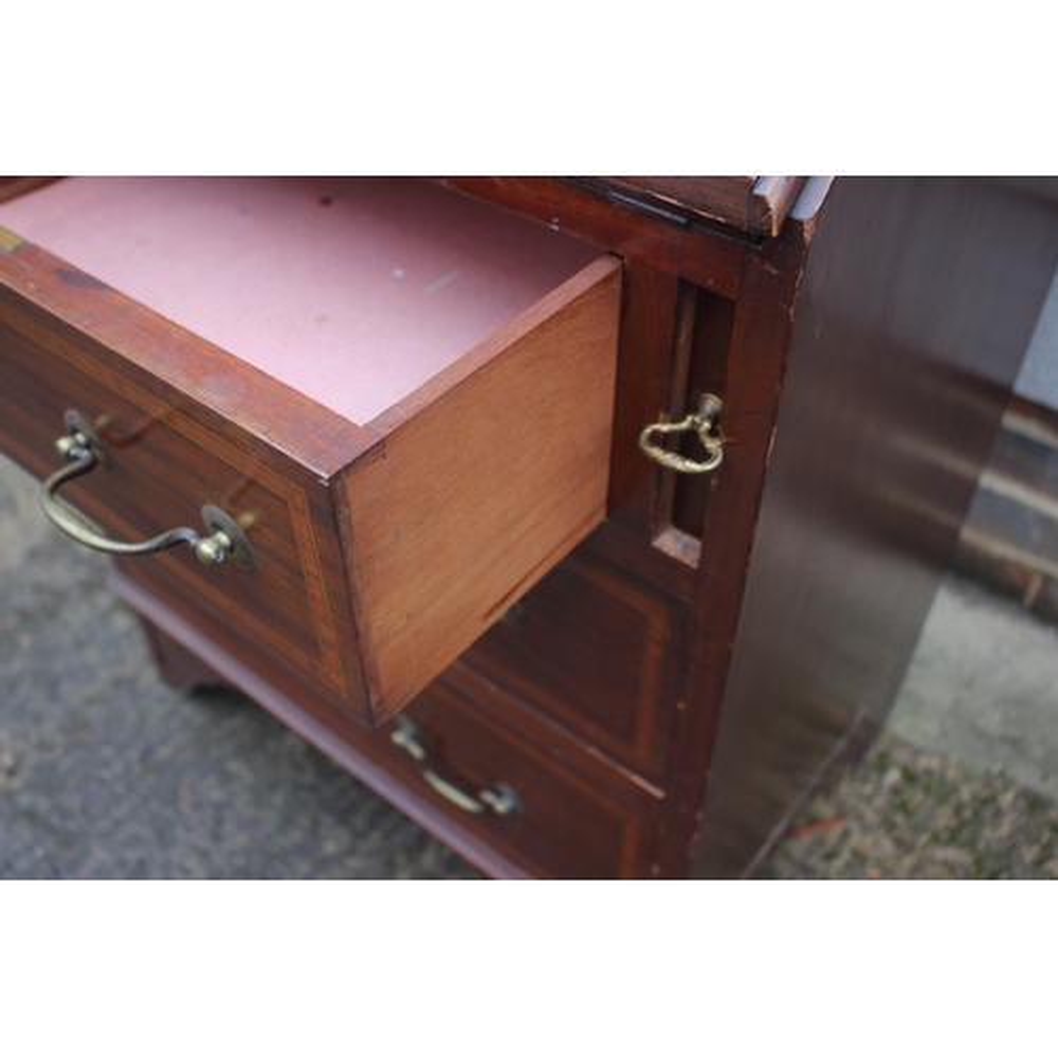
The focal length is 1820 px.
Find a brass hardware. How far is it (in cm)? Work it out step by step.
Position in the image: (96, 540)
Edge pixels: (56, 472), (252, 568)
Apparent span = sqrt((252 - 56)^2 + (568 - 472)^2) = 218 px
Real span: about 10.0 cm
Distance from the camera = focal length * real span / apparent span = 1820 * 10.0 / 218 = 83.5 cm
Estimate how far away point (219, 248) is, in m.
0.916
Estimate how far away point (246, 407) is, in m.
0.754
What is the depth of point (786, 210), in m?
0.764
